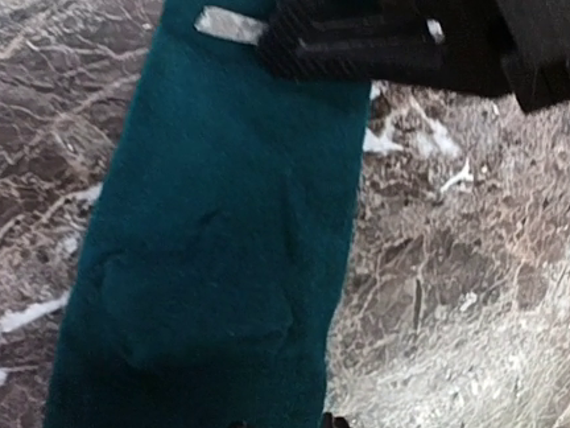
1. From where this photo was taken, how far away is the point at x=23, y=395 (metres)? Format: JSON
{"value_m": 0.123}
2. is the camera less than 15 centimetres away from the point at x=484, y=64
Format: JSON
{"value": true}
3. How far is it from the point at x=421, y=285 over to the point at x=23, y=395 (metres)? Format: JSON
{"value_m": 0.139}
